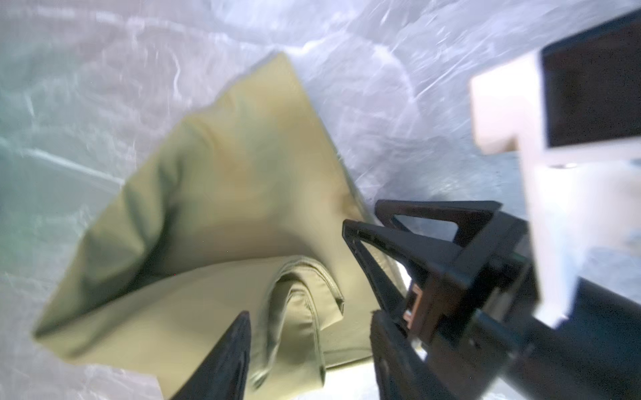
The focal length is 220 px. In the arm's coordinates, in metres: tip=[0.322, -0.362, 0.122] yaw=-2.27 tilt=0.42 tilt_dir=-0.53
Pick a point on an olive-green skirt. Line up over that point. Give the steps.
Olive-green skirt: at (243, 166)
Where the gripper would land: (319, 253)
Error right in the image ≈ -0.062 m
Error up in the image ≈ 0.068 m
Image right, in the arm's axes = (cos(yaw), sin(yaw)) = (cos(-2.27), sin(-2.27)) = (-0.644, -0.765)
Image up, in the arm's axes = (-sin(yaw), cos(yaw)) = (0.765, -0.644)
Move = error right × image right + error up × image up = -0.062 × (-0.644, -0.765) + 0.068 × (0.765, -0.644) = (0.092, 0.004) m
Target = tip + move = (0.322, -0.362) + (0.092, 0.004) = (0.414, -0.358) m
Distance to move = √(0.092² + 0.004²) = 0.092 m
Lined up before the move (within 0.02 m)? 0.092 ≥ 0.02, so no
